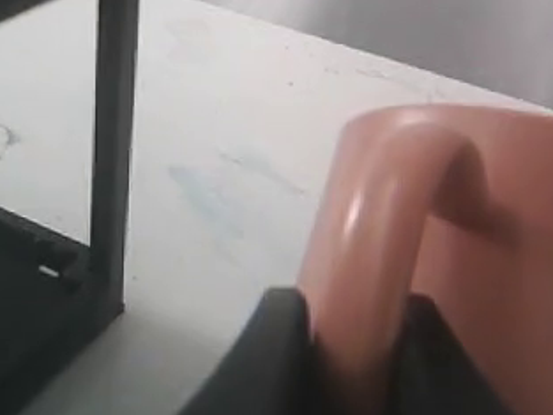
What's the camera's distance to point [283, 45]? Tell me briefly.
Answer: 23.2 inches or so.
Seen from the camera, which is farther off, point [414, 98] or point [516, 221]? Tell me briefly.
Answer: Farther: point [414, 98]
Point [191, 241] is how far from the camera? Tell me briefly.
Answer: Somewhere near 16.4 inches.
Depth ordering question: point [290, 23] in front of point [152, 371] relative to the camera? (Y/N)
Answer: N
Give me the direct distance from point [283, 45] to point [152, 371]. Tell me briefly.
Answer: Best guess: 11.9 inches.
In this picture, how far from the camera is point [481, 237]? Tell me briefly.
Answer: Somewhere near 5.4 inches.
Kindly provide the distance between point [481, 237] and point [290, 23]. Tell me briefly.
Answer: Around 23.3 inches, point to point.
